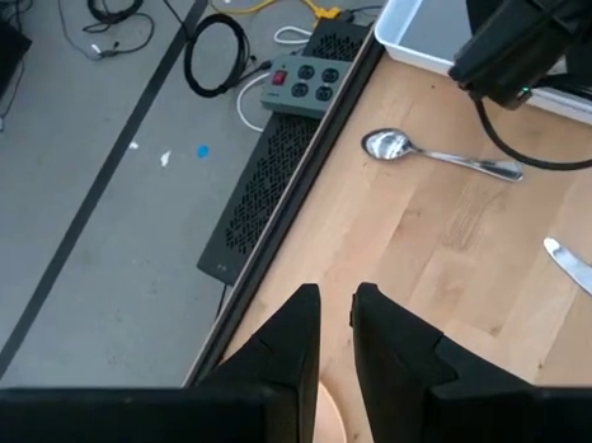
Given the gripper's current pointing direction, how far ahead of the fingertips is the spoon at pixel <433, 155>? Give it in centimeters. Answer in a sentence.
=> The gripper's remaining advance to be level with the spoon at pixel <433, 155> is 37.1cm.
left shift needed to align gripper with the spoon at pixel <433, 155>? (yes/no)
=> no
